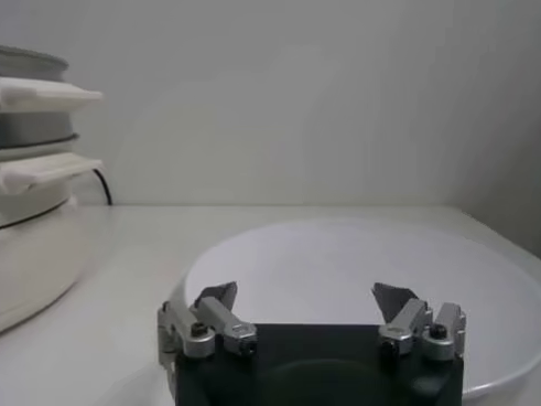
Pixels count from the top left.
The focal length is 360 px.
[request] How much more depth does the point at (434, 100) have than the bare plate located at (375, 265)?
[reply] 19cm
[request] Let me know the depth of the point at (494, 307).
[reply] 31cm
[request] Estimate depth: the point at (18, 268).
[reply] 30cm
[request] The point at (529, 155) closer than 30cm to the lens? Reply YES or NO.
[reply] NO
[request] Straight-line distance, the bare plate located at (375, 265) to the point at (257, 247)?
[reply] 14cm
